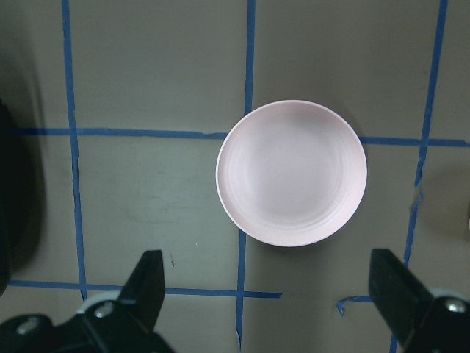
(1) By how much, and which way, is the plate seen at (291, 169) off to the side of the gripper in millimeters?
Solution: Right 50 millimetres.
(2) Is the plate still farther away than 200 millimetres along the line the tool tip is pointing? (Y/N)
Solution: Y.
